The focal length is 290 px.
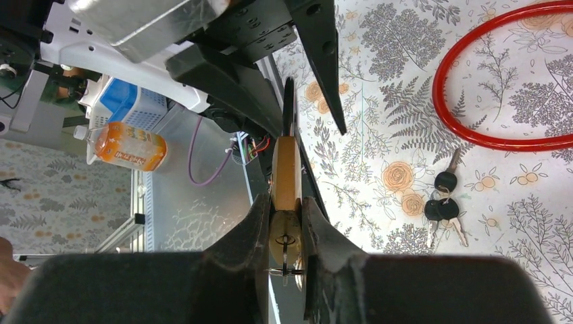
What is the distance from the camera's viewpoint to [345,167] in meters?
0.429

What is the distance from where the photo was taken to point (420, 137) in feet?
1.218

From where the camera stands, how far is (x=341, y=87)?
1.548 feet

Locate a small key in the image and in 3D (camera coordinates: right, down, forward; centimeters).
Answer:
[432,231], at (16.5, 7.6, 33.4)

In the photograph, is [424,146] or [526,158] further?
[424,146]

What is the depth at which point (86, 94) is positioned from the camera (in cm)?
119.8

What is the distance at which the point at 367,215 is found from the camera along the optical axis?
38.8cm

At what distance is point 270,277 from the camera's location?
1.501ft

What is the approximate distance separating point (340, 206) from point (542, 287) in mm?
227

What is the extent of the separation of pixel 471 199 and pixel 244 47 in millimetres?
287

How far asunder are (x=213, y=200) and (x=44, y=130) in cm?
210.5

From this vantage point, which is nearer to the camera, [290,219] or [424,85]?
[290,219]

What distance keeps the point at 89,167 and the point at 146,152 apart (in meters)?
1.734

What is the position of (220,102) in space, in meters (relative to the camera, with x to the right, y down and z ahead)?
(-0.100, -0.091, 0.426)

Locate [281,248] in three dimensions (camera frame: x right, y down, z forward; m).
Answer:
(-0.003, 0.035, 0.125)

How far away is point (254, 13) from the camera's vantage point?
14.8 cm

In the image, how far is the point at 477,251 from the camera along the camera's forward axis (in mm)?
303
